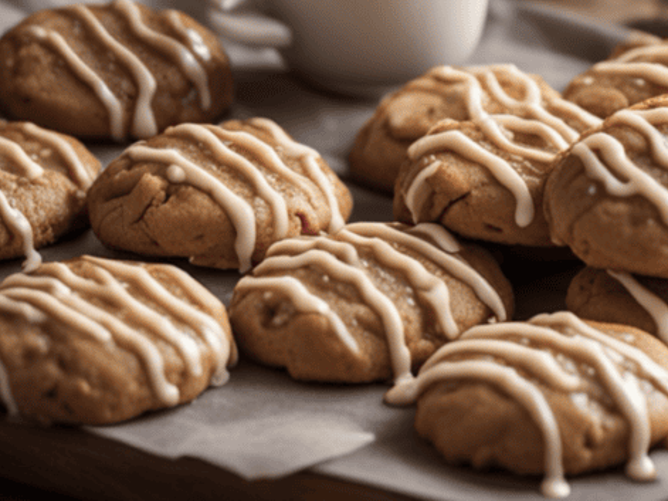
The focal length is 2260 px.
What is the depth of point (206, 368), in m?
0.58
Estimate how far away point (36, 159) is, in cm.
65.8
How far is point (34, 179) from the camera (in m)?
0.65
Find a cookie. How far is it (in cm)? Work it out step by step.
Location: (365, 301)
Edge pixels: (231, 321), (507, 281)
Span in pixels = √((507 − 231)² + (321 − 281)²) = 279 px
Real span ≈ 7.4 cm
Distance = focal length × real span / span in pixels = 2260 × 7.4 / 279 = 59.9 cm
